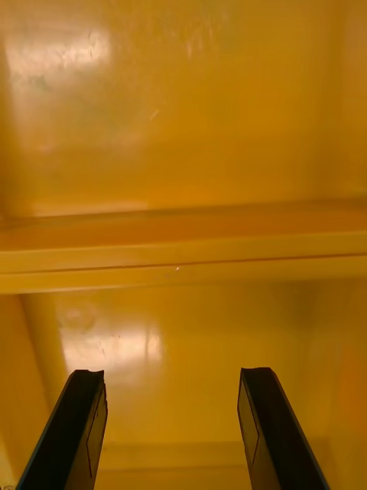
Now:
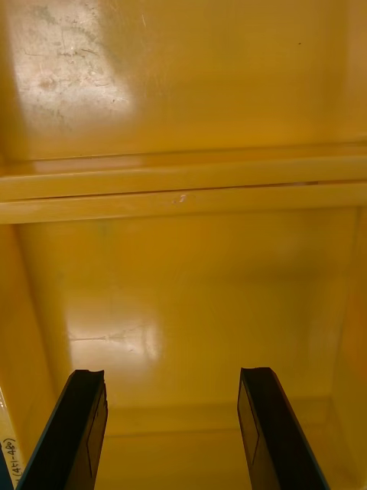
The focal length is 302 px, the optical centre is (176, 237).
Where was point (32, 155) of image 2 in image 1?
[31, 213]
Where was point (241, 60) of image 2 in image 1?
[235, 123]
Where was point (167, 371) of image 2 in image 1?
[165, 409]
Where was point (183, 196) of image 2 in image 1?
[178, 269]
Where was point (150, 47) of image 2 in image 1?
[145, 112]
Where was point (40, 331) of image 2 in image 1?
[41, 373]
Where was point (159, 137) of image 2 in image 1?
[155, 196]
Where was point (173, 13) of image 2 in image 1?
[168, 80]
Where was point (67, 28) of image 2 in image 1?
[63, 95]
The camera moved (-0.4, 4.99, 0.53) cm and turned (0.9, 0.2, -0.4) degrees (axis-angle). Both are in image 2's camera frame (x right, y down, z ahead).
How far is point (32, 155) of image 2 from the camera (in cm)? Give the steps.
In image 1: (31, 213)
Lens distortion: small
Corrected for the turn = (31, 213) rotated by (-0.9, -0.2, 0.4) degrees = (30, 217)
Disparity in y = 217 − 155 = 62 px
Pixels from centre = 217 − 237 = -20 px
Depth = (focal length × move down − pixels from centre × move ahead) ÷ disparity = (302 × 4.99 − (-20) × 0.53) ÷ 62 = (1506.98 − (-10.6)) ÷ 62 = 1517.58 ÷ 62 = 24.5 cm
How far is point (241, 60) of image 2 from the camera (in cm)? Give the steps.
In image 1: (235, 123)
Lens distortion: small
Corrected for the turn = (235, 123) rotated by (-0.9, -0.2, 0.4) degrees = (234, 129)
Disparity in y = 129 − 60 = 69 px
Pixels from centre = 129 − 237 = -108 px
Depth = (focal length × move down − pixels from centre × move ahead) ÷ disparity = (302 × 4.99 − (-108) × 0.53) ÷ 69 = (1506.98 − (-57.24)) ÷ 69 = 1564.22 ÷ 69 = 22.7 cm
